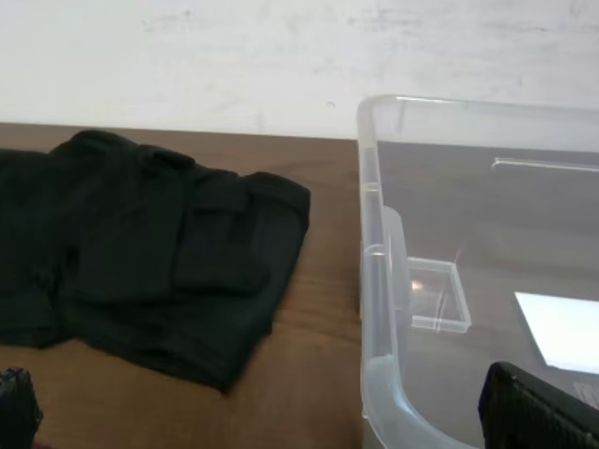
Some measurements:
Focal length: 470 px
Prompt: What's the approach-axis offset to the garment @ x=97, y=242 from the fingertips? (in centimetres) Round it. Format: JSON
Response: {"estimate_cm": 20}

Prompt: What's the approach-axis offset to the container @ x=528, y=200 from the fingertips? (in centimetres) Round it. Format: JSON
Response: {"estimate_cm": 24}

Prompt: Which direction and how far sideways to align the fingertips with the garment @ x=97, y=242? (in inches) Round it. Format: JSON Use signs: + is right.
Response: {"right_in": -4}

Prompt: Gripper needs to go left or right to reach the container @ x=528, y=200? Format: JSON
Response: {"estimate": "right"}

